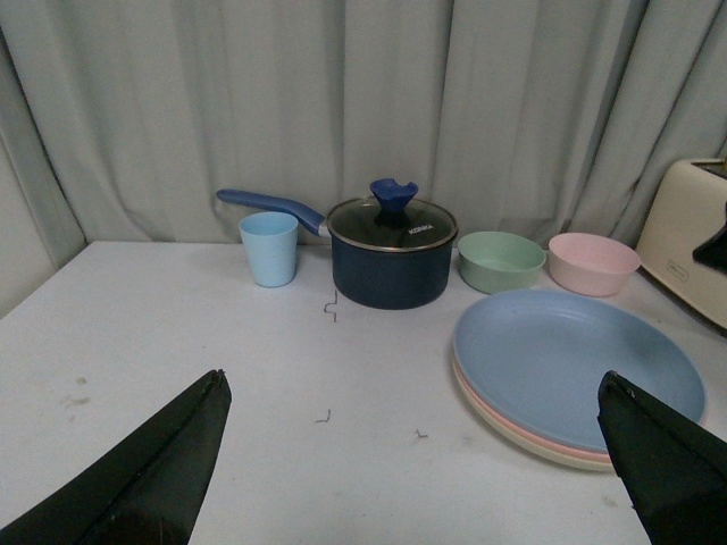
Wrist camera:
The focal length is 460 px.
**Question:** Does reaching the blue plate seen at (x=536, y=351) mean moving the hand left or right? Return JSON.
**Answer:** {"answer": "right"}

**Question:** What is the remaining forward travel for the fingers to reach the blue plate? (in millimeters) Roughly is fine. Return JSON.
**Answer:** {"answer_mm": 309}

